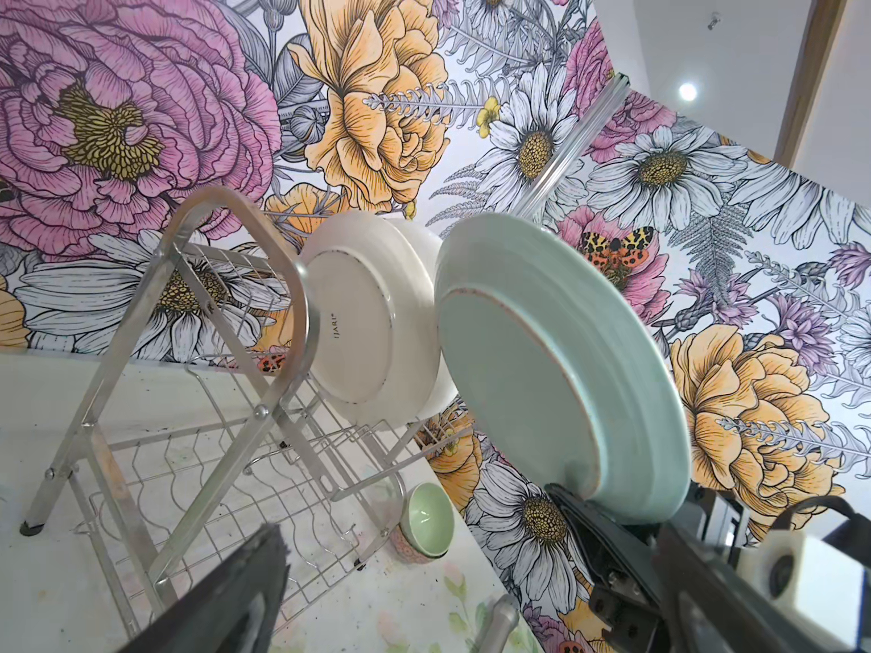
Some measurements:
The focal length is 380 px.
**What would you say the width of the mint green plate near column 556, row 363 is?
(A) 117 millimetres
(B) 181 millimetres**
(B)

